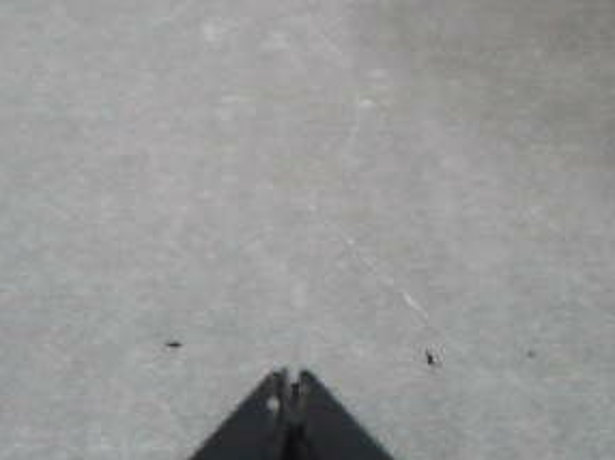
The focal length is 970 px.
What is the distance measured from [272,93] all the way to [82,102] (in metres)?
0.072

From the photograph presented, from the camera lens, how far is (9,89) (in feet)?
1.225

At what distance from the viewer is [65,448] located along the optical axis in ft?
0.793

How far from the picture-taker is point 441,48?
1.327 feet

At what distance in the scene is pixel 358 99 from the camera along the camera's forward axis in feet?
1.221

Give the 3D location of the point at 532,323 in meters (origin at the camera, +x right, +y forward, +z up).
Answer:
(0.064, 0.279, -0.027)

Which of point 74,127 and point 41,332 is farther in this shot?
point 74,127

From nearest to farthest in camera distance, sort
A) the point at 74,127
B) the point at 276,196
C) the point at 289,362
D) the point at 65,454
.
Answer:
the point at 65,454
the point at 289,362
the point at 276,196
the point at 74,127

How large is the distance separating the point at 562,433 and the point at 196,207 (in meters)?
0.135

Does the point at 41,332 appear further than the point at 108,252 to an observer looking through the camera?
No

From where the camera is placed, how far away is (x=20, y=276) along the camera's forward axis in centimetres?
29.0

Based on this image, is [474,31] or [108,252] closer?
[108,252]

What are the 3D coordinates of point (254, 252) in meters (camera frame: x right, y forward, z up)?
(-0.016, 0.301, -0.007)

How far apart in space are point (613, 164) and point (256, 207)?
0.126 m

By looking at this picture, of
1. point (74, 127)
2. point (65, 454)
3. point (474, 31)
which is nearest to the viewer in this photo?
point (65, 454)

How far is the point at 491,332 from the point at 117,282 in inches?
4.31

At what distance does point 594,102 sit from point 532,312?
4.92 inches

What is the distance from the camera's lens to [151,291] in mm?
286

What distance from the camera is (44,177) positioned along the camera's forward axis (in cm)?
32.9

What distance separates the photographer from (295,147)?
0.346 meters

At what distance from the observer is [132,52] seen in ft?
1.307

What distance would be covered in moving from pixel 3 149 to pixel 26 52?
70mm

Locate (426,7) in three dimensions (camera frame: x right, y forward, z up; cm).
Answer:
(5.3, 43.5, 10.0)
